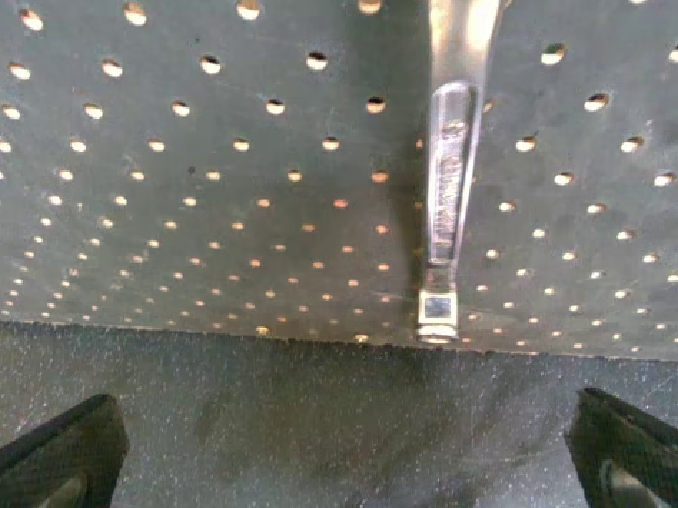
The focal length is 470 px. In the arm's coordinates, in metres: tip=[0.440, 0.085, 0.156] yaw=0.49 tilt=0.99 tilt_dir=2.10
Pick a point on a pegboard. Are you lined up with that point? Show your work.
Pegboard: pixel (145, 179)
Where the gripper would land if lowered vertically: (364, 476)
Error right in the image ≈ -0.069 m
Error up in the image ≈ 0.077 m
Image right, in the arm's axes = (cos(yaw), sin(yaw)) = (cos(0.49), sin(0.49)) = (0.882, 0.471)
Image up, in the arm's axes = (-sin(yaw), cos(yaw)) = (-0.471, 0.882)
Move = error right × image right + error up × image up = -0.069 × (0.882, 0.471) + 0.077 × (-0.471, 0.882) = (-0.097, 0.035) m
Goal = tip + move = (0.440, 0.085) + (-0.097, 0.035) = (0.343, 0.120) m
Distance to move = √((-0.097)² + 0.035²) = 0.103 m
Lined up (within 0.02 m)? 0.103 ≥ 0.02, so no
